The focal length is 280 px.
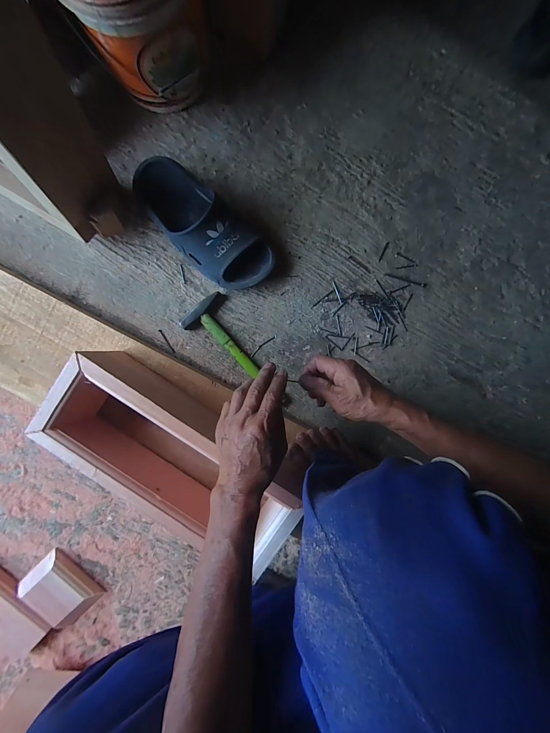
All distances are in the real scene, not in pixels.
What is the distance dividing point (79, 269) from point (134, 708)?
0.618 meters

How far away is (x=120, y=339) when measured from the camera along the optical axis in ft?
1.639

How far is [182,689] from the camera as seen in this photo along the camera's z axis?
24.6 centimetres

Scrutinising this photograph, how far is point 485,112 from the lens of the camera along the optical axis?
0.493 m

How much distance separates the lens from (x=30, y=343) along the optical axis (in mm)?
503

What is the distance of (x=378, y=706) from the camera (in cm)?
10.2

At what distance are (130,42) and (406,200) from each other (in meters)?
0.469

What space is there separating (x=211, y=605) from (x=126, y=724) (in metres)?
0.143

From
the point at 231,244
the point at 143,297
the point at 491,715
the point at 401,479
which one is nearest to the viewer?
the point at 491,715

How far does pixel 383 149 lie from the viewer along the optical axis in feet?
1.638

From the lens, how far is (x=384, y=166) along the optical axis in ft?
1.645

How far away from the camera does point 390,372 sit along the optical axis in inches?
20.98

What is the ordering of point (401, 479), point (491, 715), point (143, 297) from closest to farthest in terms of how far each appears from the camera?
point (491, 715), point (401, 479), point (143, 297)

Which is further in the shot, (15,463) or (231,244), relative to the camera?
(15,463)

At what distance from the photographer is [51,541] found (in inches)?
22.24

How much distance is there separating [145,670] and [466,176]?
33.28 inches

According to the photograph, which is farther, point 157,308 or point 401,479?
point 157,308

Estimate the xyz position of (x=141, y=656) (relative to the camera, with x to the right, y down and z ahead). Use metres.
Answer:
(-0.148, 0.322, 0.311)

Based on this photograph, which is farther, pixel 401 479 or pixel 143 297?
pixel 143 297

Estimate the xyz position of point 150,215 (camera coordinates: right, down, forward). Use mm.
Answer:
(-214, -262, 485)

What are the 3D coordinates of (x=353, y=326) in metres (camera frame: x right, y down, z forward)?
(0.148, -0.074, 0.528)

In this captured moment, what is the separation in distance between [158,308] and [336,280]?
1.106 ft

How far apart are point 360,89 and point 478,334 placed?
487 millimetres
